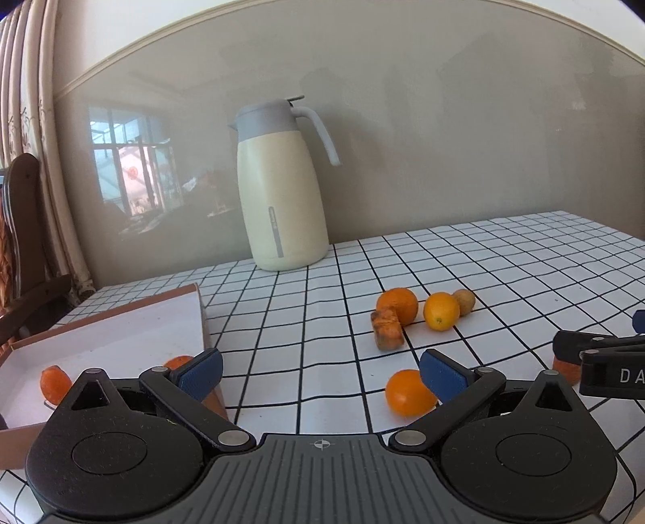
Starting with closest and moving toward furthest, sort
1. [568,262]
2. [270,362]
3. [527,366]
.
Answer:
[527,366] < [270,362] < [568,262]

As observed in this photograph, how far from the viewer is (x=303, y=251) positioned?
468mm

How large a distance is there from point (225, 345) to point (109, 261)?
0.546 m

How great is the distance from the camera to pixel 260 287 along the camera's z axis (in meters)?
0.433

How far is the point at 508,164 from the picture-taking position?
538 mm

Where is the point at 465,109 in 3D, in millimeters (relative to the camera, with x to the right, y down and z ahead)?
(295, -352, 502)

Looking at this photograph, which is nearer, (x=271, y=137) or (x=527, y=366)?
(x=527, y=366)

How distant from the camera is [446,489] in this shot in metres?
0.043

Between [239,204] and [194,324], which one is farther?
[239,204]

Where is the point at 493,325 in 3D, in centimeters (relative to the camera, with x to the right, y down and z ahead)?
(15.8, 4.3, 24.5)

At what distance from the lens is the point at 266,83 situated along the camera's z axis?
0.492 meters

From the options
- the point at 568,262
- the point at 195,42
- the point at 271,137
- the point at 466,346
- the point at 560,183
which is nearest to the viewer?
the point at 466,346

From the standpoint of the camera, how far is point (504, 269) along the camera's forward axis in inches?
13.48

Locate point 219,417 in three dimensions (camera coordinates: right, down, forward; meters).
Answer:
(-0.026, 0.035, 0.068)

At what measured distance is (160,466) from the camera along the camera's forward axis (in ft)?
0.152

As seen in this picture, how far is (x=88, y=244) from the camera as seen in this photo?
0.598 metres

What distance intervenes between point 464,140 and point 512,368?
511mm

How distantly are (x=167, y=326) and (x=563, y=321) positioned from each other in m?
0.443

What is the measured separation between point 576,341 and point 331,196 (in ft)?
1.642

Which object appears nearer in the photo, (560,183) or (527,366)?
(527,366)

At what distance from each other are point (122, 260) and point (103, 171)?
22.4 cm

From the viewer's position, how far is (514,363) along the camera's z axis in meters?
0.192

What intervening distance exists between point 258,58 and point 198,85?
134 millimetres
